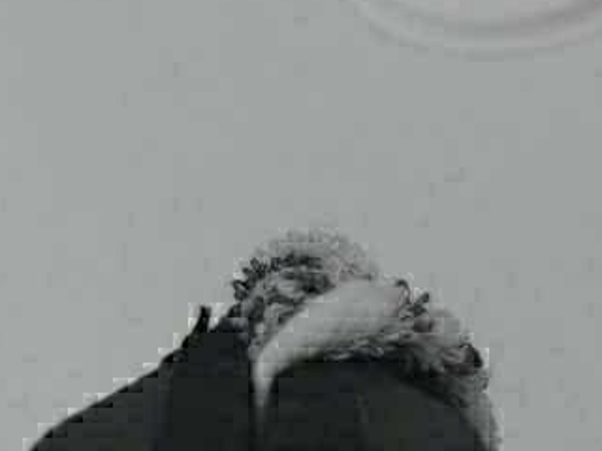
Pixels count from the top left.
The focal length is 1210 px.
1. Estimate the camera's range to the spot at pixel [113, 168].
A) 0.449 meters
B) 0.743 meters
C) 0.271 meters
B
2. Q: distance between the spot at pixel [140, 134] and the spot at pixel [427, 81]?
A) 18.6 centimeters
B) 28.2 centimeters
A
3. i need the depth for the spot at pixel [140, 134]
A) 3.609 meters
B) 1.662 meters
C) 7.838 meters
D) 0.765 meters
D
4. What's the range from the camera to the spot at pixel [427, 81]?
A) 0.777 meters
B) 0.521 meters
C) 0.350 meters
A
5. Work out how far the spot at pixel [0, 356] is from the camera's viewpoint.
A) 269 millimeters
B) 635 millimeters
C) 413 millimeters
B
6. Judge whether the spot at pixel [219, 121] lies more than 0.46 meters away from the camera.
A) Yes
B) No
A
